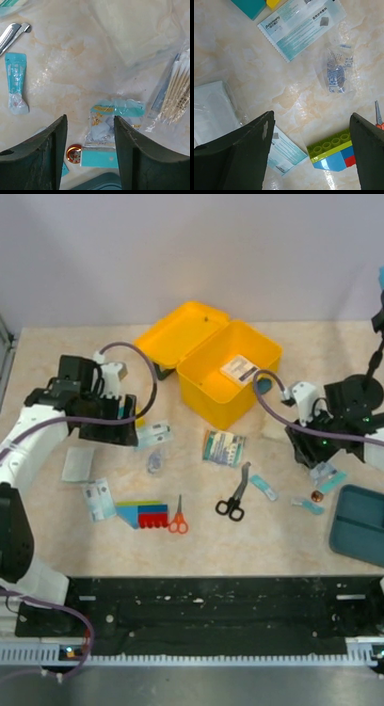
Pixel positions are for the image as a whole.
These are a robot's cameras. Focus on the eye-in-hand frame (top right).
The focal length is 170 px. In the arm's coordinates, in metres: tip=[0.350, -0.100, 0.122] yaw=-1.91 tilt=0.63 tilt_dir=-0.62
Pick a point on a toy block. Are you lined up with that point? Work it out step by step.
Toy block: at (334, 152)
Going straight down, the gripper lands at: (296, 89)
Error right in the image ≈ 0.054 m
Error up in the image ≈ -0.096 m
Image right, in the arm's axes = (cos(yaw), sin(yaw)) = (cos(-1.91), sin(-1.91)) = (-0.333, -0.943)
Image up, in the arm's axes = (-sin(yaw), cos(yaw)) = (0.943, -0.333)
Move = error right × image right + error up × image up = 0.054 × (-0.333, -0.943) + (-0.096) × (0.943, -0.333) = (-0.109, -0.019) m
New position = tip + move = (0.350, -0.100) + (-0.109, -0.019) = (0.241, -0.119) m
Distance to move = √((-0.109)² + (-0.019)²) = 0.111 m
Lined up (within 0.02 m)? 0.111 ≥ 0.02, so no
